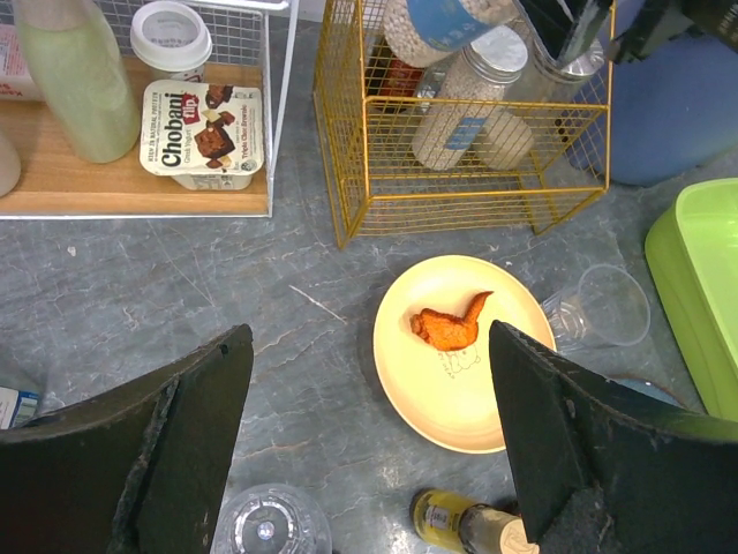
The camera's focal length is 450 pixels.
Answer left or right: which side of the hand is the yoghurt pack on in the photo? left
can you tell me if the chicken wing is down or up from the yoghurt pack in the picture? down
Someone wants to drag the yoghurt pack to the chicken wing. Do they drag it right or left in the picture? right
